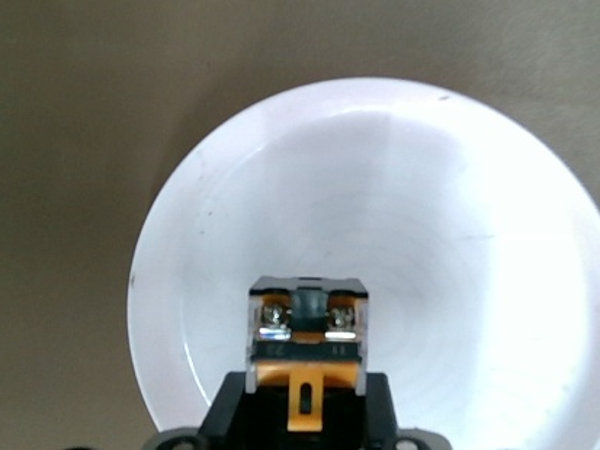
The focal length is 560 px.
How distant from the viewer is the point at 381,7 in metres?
0.20

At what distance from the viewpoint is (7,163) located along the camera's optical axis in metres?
0.25

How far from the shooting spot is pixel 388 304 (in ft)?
0.72

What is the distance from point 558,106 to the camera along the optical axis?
195 mm

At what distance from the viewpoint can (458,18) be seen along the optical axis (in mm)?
198

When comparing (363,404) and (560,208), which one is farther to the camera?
(560,208)

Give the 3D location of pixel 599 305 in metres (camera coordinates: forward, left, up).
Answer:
(0.194, -0.107, -0.029)

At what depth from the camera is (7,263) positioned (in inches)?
10.12

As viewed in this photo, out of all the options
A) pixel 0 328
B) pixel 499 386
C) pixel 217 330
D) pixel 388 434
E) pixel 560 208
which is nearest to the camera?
pixel 388 434

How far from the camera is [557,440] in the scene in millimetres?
207

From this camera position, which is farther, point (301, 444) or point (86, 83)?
point (86, 83)

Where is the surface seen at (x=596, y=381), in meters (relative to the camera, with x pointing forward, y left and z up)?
(0.197, -0.108, -0.057)

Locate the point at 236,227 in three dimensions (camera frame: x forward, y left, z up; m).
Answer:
(0.227, 0.025, -0.001)

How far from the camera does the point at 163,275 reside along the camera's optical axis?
0.23 meters

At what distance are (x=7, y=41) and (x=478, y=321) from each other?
223 mm

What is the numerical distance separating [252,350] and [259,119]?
0.315 feet

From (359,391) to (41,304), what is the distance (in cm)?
17.3

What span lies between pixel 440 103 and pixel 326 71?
0.05 metres

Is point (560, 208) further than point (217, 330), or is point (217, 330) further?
point (217, 330)

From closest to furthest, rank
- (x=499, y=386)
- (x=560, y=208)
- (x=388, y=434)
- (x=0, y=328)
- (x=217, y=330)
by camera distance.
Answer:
(x=388, y=434)
(x=560, y=208)
(x=499, y=386)
(x=217, y=330)
(x=0, y=328)

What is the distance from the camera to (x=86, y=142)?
239mm

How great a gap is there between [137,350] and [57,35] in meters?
0.13

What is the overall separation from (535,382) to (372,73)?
13.4cm
